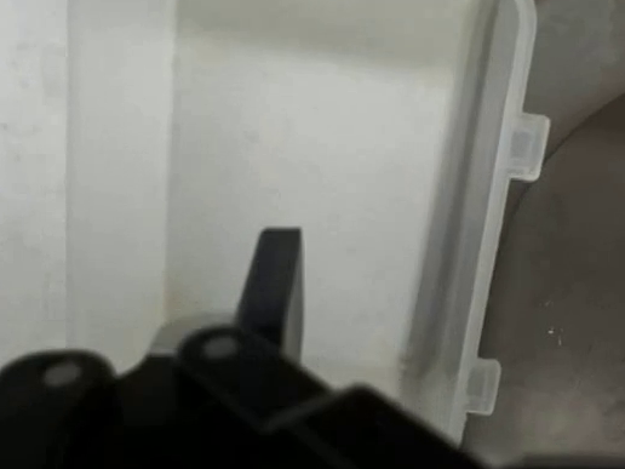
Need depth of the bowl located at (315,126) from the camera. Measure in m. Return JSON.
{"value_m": 0.322}
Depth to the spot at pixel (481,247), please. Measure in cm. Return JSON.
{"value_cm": 25.5}
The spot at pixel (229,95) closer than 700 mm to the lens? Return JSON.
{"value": true}
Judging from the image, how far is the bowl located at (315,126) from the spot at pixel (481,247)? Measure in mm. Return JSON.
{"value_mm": 93}
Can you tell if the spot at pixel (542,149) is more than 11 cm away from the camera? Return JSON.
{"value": true}
